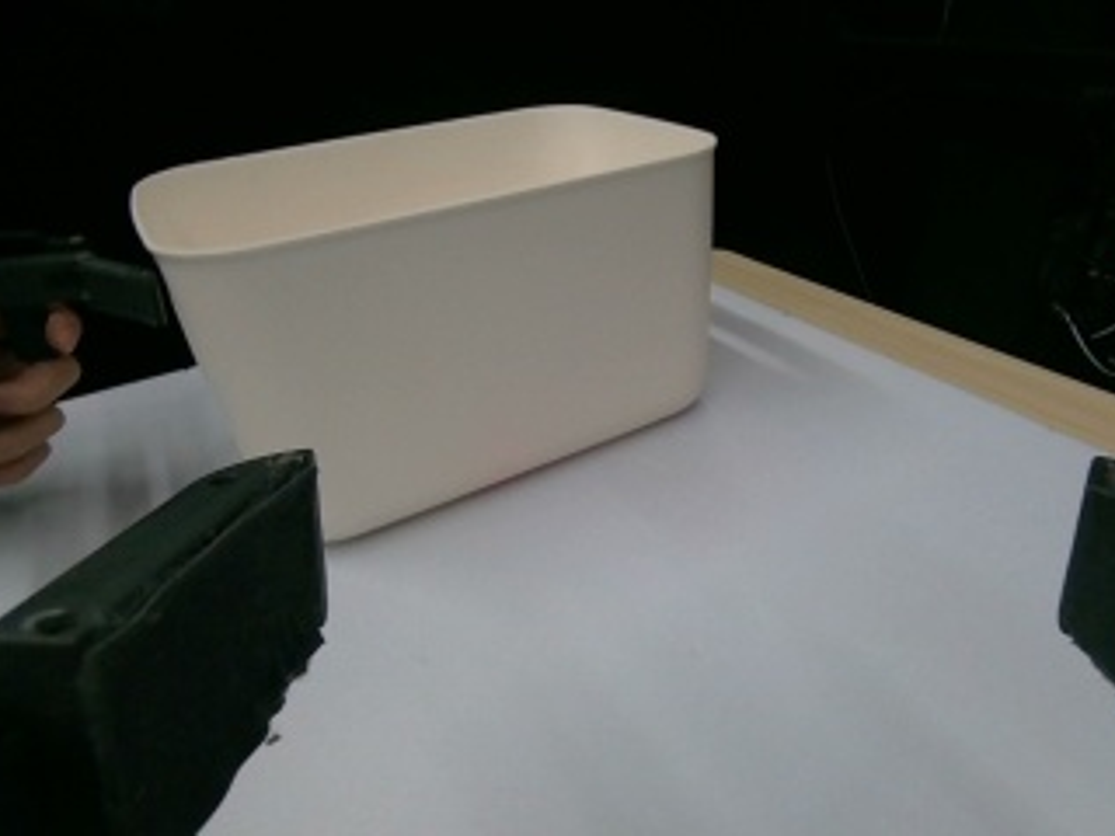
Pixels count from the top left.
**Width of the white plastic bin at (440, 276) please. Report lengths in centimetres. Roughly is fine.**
About 23 cm

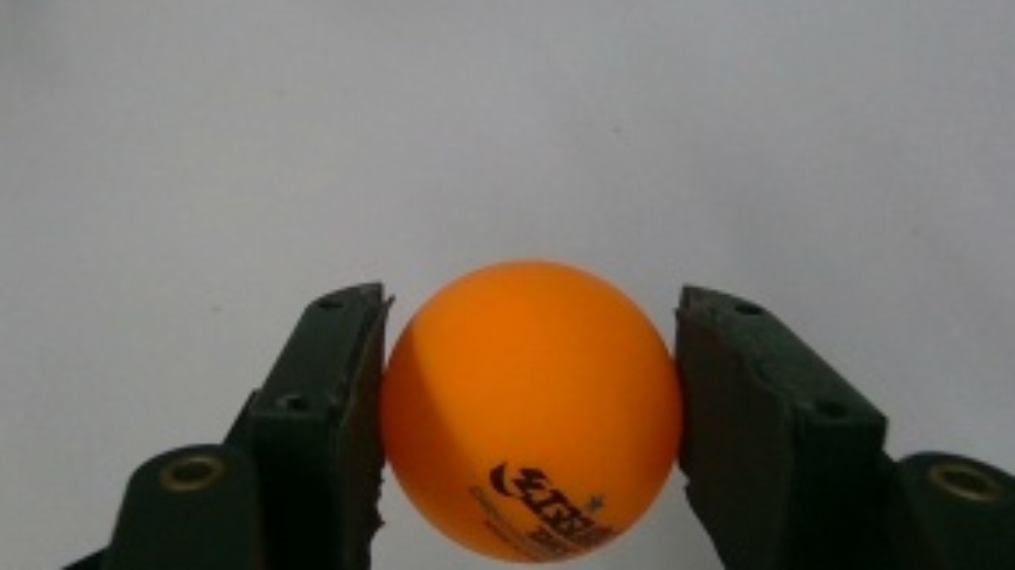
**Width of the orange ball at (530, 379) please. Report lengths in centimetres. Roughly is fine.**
About 4 cm

